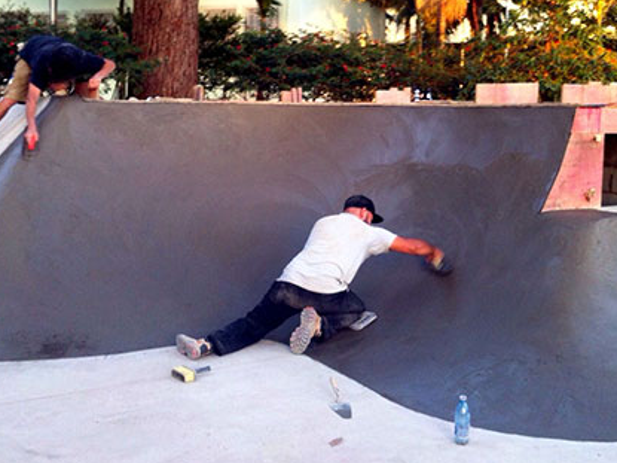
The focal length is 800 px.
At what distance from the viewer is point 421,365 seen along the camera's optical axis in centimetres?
493

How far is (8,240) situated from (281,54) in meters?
7.93

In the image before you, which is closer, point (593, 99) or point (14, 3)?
point (593, 99)

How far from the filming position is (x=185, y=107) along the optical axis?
659 centimetres

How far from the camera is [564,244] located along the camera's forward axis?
512 cm

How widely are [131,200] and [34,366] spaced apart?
1.58 m

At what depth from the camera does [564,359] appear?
458cm

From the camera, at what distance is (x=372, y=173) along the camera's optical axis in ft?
22.1

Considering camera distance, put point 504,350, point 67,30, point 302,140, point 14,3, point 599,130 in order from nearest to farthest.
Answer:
1. point 504,350
2. point 599,130
3. point 302,140
4. point 67,30
5. point 14,3

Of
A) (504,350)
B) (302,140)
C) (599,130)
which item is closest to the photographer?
(504,350)

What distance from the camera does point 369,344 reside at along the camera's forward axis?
210 inches

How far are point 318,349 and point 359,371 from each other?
489 millimetres

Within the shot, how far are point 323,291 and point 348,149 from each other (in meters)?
1.85

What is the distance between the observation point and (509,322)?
496cm

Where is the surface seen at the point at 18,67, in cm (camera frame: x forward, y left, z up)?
(680, 247, 139)

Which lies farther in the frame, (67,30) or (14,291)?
(67,30)

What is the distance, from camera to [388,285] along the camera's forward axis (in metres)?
5.93

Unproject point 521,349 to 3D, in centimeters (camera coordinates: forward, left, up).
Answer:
(475, -125, -69)

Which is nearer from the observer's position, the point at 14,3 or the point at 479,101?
the point at 479,101

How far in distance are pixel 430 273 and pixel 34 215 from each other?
2.91 meters

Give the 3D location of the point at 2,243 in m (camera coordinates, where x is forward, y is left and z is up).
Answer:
(5.70, 2.18, -0.08)

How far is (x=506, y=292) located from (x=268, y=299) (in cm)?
158

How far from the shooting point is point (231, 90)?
1338 centimetres
